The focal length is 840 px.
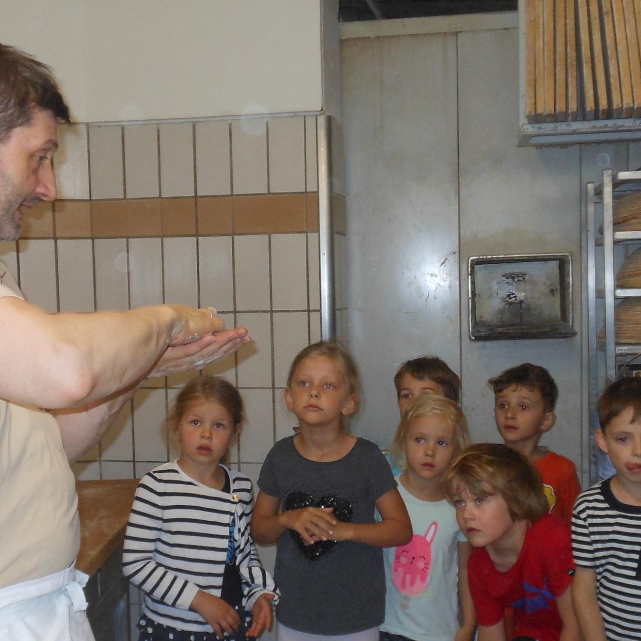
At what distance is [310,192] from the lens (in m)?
2.97

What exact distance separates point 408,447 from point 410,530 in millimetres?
255

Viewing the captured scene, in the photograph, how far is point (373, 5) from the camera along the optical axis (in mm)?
3951

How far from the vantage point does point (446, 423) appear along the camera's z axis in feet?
7.96

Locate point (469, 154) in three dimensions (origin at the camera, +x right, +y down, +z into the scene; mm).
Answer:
(584, -652, 3369)

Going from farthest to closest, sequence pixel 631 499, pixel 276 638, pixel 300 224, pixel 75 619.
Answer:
pixel 300 224
pixel 276 638
pixel 631 499
pixel 75 619

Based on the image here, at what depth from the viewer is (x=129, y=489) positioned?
9.52 feet

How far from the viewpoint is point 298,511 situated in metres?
2.23

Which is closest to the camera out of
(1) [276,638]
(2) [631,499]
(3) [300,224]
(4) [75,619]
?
(4) [75,619]

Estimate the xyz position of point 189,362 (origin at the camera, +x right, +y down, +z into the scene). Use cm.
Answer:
(-24, 8, 151)

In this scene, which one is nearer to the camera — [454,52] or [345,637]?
[345,637]

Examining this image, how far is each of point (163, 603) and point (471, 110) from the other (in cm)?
219

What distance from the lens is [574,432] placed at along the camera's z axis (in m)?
3.31

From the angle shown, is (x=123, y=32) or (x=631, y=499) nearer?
(x=631, y=499)

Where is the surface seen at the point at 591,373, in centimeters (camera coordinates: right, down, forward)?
(96, 19, 306)

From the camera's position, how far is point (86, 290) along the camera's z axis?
303cm

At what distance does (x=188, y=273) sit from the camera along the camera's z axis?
9.90 ft

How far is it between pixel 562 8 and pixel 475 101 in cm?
69

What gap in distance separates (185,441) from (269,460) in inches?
10.3

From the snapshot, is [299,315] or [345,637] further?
[299,315]

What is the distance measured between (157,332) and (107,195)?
193cm

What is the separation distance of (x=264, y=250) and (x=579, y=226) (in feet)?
4.06

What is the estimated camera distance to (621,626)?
6.68 ft
